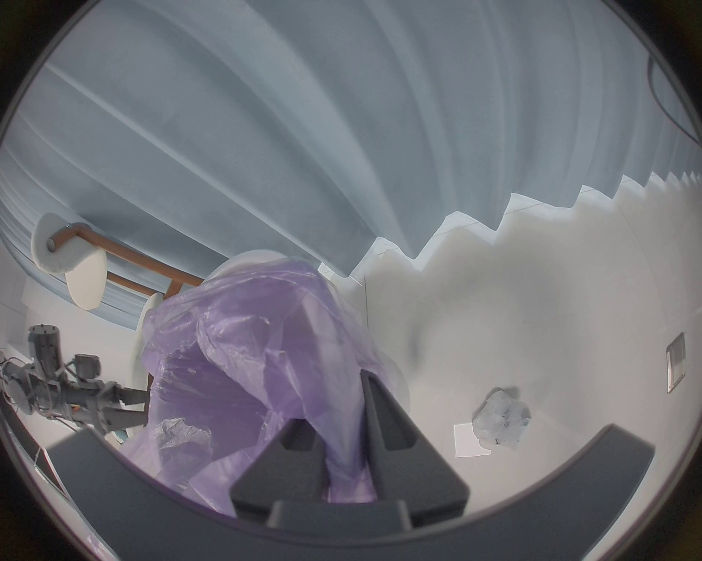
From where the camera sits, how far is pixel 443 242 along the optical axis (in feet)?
1.51

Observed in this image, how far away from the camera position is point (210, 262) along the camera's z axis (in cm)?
46.5

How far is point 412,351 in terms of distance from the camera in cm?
40.7

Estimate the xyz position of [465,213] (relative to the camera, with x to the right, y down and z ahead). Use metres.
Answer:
(0.302, -0.174, 0.426)

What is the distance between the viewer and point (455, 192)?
37.0 cm

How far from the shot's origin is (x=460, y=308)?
382 mm

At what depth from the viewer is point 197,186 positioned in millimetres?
301

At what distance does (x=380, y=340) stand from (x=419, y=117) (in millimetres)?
463

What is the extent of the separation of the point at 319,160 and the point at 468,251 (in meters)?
0.39

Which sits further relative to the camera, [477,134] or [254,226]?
[254,226]

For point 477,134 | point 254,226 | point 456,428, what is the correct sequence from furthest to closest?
point 254,226 → point 456,428 → point 477,134

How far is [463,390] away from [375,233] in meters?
0.42

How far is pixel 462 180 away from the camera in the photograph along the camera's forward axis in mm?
336

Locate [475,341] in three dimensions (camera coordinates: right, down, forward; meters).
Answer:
(0.263, 0.126, 0.339)

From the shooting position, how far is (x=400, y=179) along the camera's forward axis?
28.3 cm

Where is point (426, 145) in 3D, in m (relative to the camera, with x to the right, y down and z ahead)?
(0.127, -0.221, 0.255)

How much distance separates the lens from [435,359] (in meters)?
0.37

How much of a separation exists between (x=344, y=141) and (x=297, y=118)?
92mm

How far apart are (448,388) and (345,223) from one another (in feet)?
1.38

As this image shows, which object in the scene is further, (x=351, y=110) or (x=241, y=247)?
(x=241, y=247)

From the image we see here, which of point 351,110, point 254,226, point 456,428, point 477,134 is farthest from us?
point 254,226

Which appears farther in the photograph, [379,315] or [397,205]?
[379,315]

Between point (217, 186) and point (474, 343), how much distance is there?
560 millimetres
